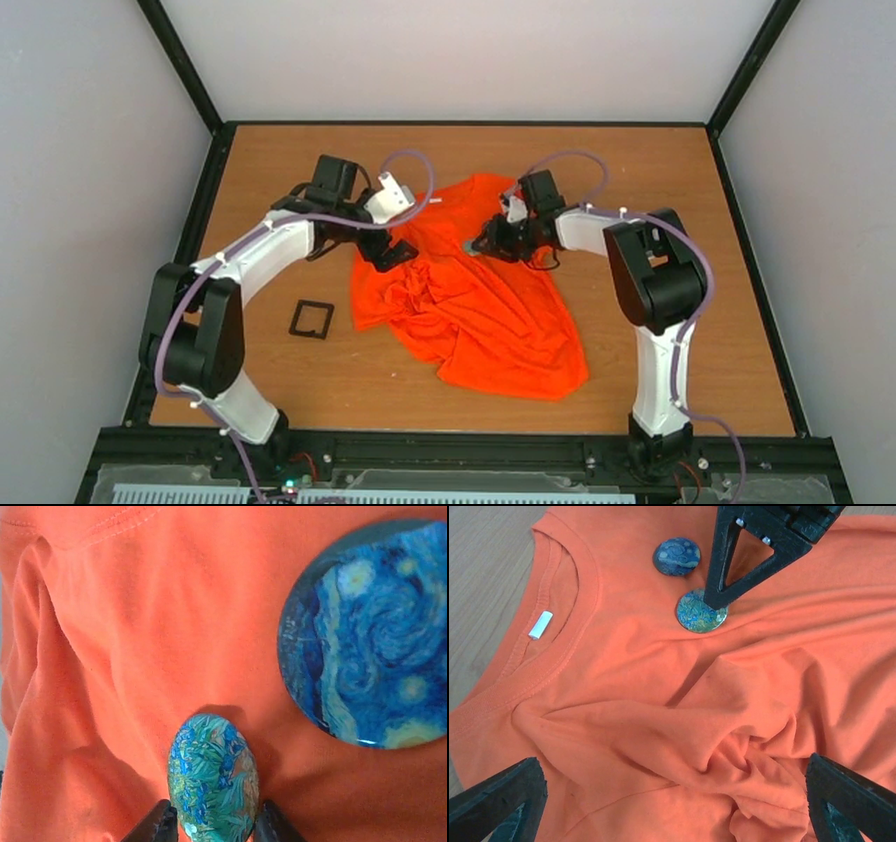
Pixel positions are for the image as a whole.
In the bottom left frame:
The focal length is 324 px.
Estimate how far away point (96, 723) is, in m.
0.16
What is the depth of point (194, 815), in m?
0.08
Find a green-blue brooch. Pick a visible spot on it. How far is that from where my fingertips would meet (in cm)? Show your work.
Where the fingertips would meet: at (217, 812), depth ≈ 9.6 cm
Green-blue brooch: at (213, 782), depth ≈ 8.3 cm
Forward = object depth - fingertip depth = 8.3 - 9.6 = -1.3 cm
Right of the fingertips ≈ -0.1 cm
Down from the fingertips ≈ -1.2 cm
Distance = √(forward² + right² + down²) = √((-1.3)² + (-0.1)² + (-1.2)²) = 1.8 cm
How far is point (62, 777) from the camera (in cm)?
15.7
